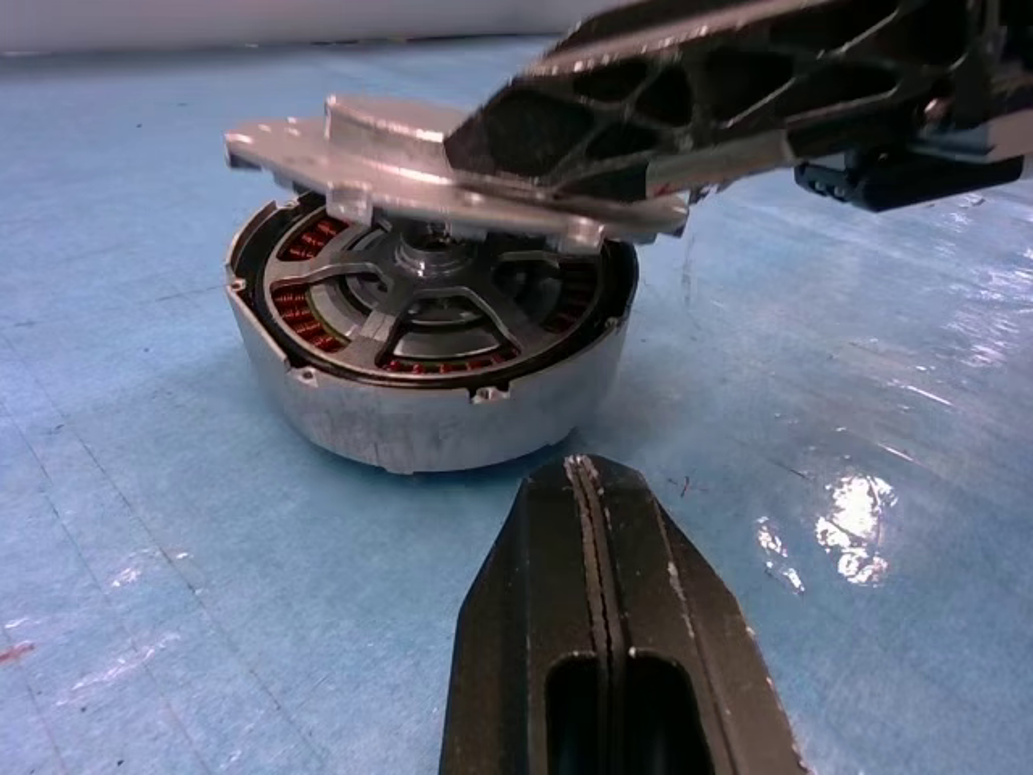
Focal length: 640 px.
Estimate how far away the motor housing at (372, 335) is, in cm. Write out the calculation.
Physical size ≈ 7.8 cm
Endpoints: (232, 312), (613, 375)
Size in pixels = √((613 − 232)² + (375 − 312)²) = 386 px
Distance = focal length × physical size / size in pixels = 640 × 7.8 / 386 = 12.9 cm
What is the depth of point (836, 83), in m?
0.09
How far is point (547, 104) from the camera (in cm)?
9.6
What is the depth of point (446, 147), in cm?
11.4
